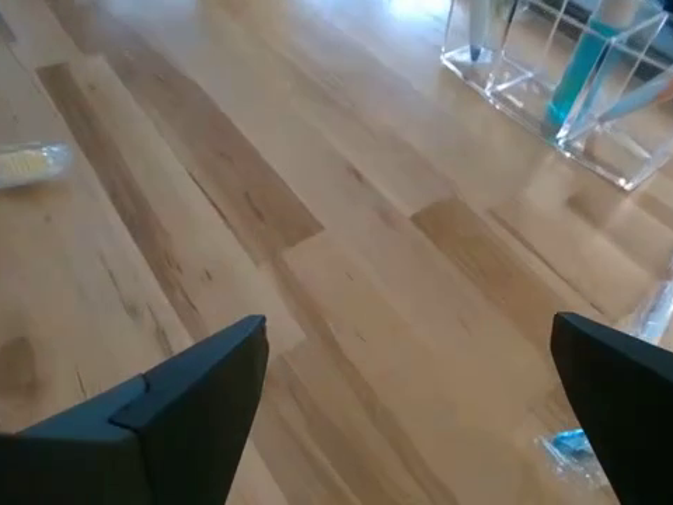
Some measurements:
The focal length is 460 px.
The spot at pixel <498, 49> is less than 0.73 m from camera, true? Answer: yep
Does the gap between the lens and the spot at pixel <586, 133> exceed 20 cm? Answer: yep
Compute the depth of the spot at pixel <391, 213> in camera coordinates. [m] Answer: 0.261 m, roughly.
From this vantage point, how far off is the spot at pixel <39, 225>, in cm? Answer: Its depth is about 24.9 cm.
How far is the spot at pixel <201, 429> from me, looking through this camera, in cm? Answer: I'd estimate 7.5 cm.
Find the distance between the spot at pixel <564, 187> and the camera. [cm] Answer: 27.9 cm or so.
